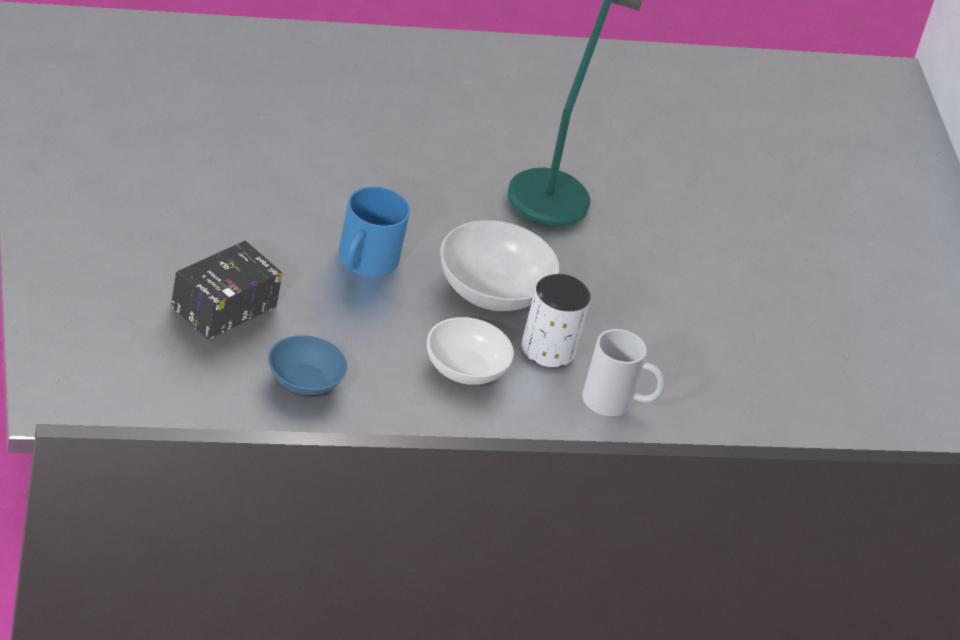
From the camera, how far is the bowl at (307, 364) (feet)?

~13.1 ft.

Calculate the distance from the mug at (618, 373) to the bowl at (307, 364). I need it in feet.

~1.3 ft.

the mug at (618, 373) further than 20 ft from cam
(Y/N)

N.

The surface at (46, 160) is how far from the surface at (361, 226) (feet)?

~1.5 ft.

Less than 6 ft between the lens and the surface at (360, 242)? (Y/N)

N.

